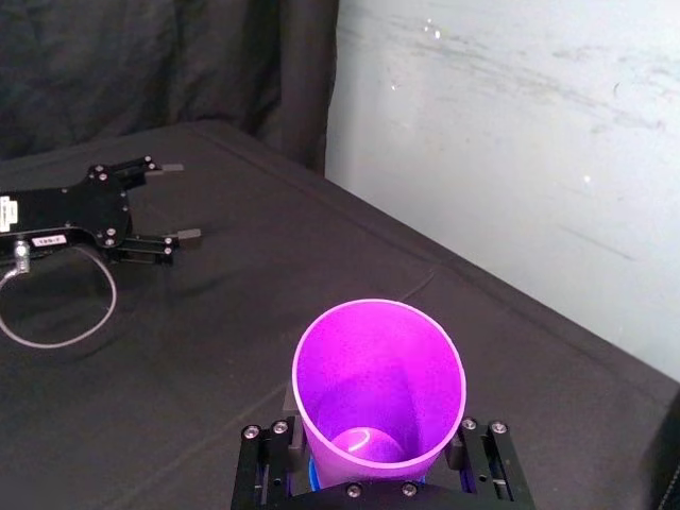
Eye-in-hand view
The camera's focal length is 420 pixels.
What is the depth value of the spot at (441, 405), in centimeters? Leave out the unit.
16.2
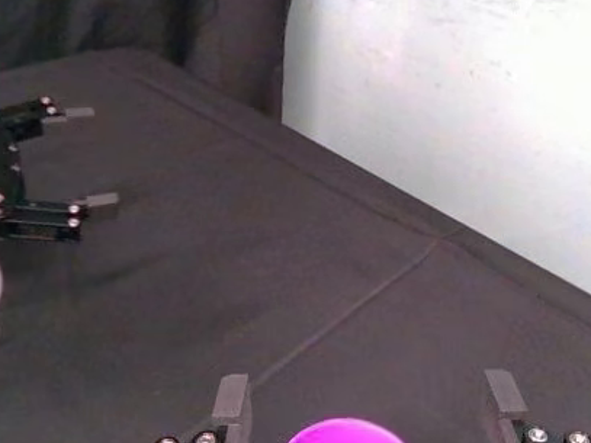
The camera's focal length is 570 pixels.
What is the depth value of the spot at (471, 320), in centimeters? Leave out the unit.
43.4
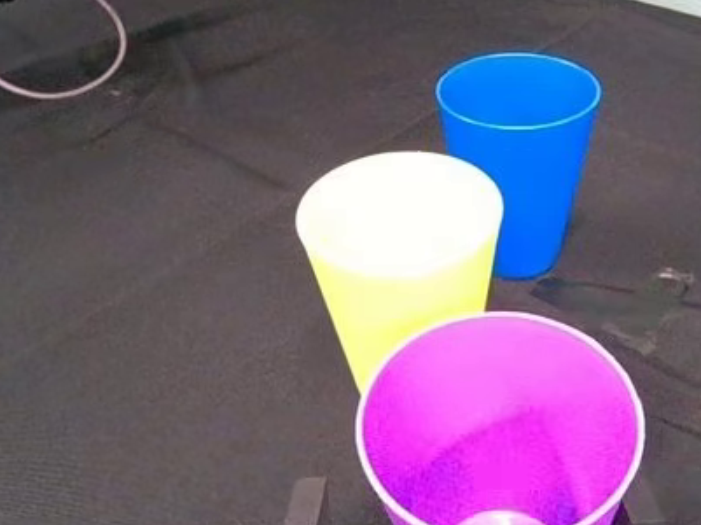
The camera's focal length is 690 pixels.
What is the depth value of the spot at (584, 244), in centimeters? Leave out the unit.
31.7
